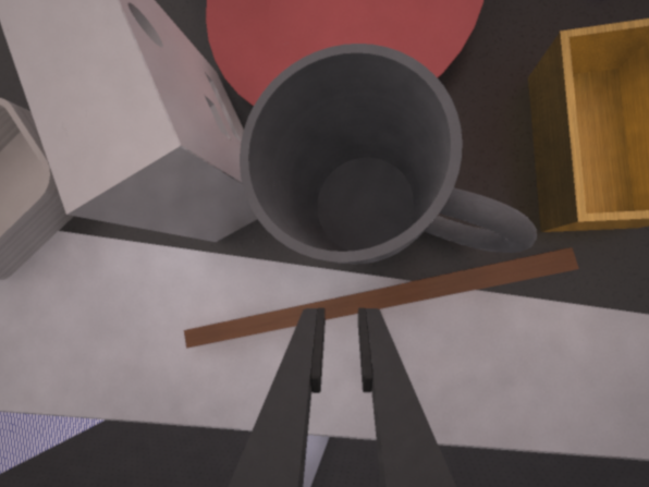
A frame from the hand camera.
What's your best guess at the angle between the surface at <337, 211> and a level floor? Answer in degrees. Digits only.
0
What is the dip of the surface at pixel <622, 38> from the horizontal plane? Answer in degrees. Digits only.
90
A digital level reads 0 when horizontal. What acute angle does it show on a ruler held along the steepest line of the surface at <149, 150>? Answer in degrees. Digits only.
0
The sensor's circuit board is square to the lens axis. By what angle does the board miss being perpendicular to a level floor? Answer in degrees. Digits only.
76
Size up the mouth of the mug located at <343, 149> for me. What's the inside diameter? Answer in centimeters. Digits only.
6.8
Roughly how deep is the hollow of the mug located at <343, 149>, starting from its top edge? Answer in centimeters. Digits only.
7.7
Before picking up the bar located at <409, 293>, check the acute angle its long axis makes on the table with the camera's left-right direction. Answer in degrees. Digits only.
12
